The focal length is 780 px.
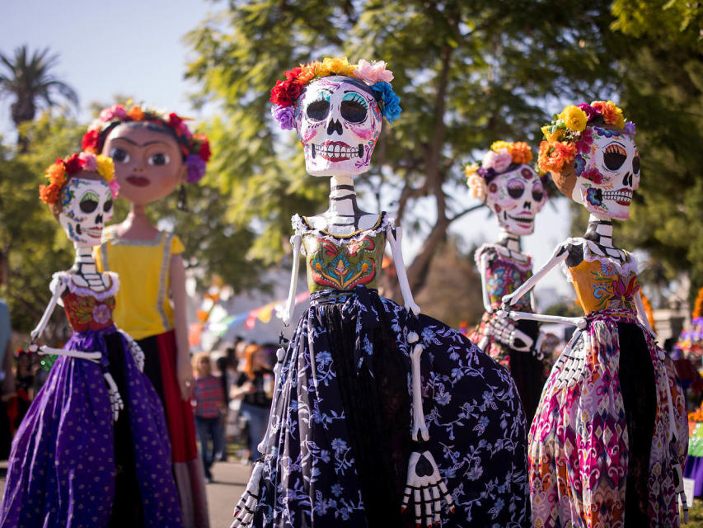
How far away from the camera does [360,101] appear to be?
14.7 ft

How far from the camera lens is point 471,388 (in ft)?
13.2

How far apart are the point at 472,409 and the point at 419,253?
8378 mm

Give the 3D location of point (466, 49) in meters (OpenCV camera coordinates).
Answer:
(1.70, -3.18, 11.62)

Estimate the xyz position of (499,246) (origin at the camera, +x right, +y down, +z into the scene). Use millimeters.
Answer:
(1203, -144, 6337)

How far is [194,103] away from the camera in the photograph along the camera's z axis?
1378 cm

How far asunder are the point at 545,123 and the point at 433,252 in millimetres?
2758

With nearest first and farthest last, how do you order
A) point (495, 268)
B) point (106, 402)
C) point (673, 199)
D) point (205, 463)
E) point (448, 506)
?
1. point (448, 506)
2. point (106, 402)
3. point (495, 268)
4. point (205, 463)
5. point (673, 199)

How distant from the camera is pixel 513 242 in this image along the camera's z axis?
6.45 metres

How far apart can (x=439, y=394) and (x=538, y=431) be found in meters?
0.93

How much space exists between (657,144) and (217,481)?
7493 mm

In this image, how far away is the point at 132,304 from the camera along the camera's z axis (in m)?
5.93

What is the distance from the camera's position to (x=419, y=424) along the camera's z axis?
382cm

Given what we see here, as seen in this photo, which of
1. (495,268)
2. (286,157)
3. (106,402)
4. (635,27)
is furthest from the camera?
(286,157)

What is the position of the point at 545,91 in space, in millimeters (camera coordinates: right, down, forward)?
(2783, -2470, 11244)

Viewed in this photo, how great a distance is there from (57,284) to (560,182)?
3.43 meters

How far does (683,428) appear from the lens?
15.3ft

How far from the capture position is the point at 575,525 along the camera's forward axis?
4357mm

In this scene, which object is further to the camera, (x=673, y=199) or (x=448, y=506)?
(x=673, y=199)

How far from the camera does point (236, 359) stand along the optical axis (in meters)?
15.6

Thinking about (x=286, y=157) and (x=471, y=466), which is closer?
(x=471, y=466)

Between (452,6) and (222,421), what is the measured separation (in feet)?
21.5

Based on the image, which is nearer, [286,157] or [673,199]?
[286,157]
